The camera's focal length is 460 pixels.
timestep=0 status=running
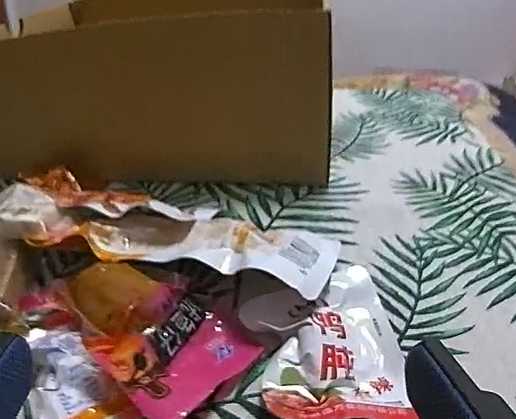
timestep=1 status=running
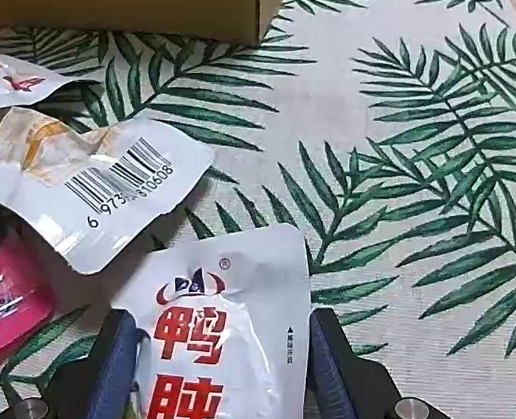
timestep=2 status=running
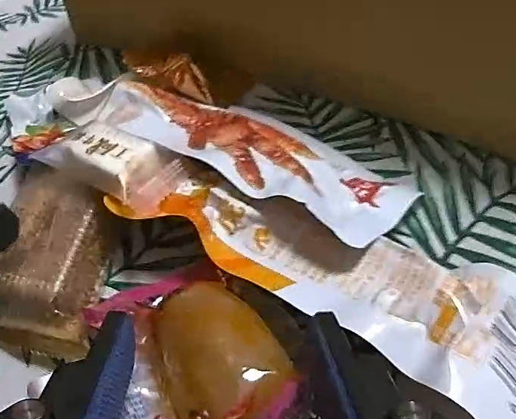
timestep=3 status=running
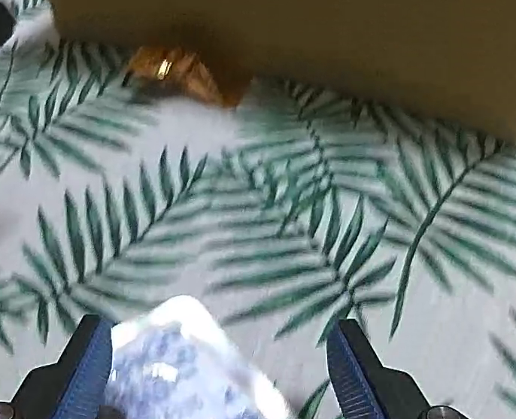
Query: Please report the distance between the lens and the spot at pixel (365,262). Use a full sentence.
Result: Relative to the camera, the spot at pixel (365,262) sits at a depth of 181 millimetres.
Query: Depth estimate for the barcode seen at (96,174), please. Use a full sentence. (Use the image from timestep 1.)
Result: Looking through the camera, the barcode seen at (96,174) is about 133 millimetres away.
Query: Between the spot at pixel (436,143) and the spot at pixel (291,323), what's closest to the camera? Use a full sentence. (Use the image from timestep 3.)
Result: When the spot at pixel (436,143) and the spot at pixel (291,323) are compared by distance to the camera, the closer is the spot at pixel (291,323).
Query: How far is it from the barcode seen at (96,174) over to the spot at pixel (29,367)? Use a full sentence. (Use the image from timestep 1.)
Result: The Euclidean distance from the barcode seen at (96,174) to the spot at pixel (29,367) measures 64 millimetres.
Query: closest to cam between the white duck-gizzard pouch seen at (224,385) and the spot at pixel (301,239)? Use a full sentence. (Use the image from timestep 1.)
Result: Of the white duck-gizzard pouch seen at (224,385) and the spot at pixel (301,239), the shallower in depth is the white duck-gizzard pouch seen at (224,385).
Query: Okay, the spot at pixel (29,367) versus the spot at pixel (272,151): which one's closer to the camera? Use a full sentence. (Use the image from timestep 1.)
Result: Comparing how far the spot at pixel (29,367) and the spot at pixel (272,151) are from the camera, the nearer is the spot at pixel (29,367).
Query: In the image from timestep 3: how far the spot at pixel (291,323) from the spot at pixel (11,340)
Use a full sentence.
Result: A string stretched from the spot at pixel (291,323) to the spot at pixel (11,340) would measure 109 millimetres.
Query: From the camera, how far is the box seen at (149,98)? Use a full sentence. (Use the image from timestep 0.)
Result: The camera's distance to the box seen at (149,98) comes out to 301 millimetres.
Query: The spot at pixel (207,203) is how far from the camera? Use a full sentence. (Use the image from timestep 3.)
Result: The distance from the camera to the spot at pixel (207,203) is 201 millimetres.
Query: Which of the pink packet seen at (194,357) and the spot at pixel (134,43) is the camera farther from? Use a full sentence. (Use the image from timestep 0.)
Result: Between the pink packet seen at (194,357) and the spot at pixel (134,43), the more distant from the lens is the spot at pixel (134,43).
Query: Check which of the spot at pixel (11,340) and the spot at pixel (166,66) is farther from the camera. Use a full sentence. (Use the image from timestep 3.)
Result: Comparing the spot at pixel (166,66) and the spot at pixel (11,340), the more distant object is the spot at pixel (166,66).
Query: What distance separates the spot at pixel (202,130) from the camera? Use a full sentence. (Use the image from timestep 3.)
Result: The picture puts the spot at pixel (202,130) at a depth of 230 millimetres.
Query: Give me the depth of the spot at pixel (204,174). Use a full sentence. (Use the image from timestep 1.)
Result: The camera depth at the spot at pixel (204,174) is 170 millimetres.
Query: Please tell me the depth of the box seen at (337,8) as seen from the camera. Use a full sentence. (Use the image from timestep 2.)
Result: In camera coordinates, the box seen at (337,8) has a depth of 188 millimetres.
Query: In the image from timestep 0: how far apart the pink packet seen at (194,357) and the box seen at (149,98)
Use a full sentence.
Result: The pink packet seen at (194,357) and the box seen at (149,98) are 183 millimetres apart.
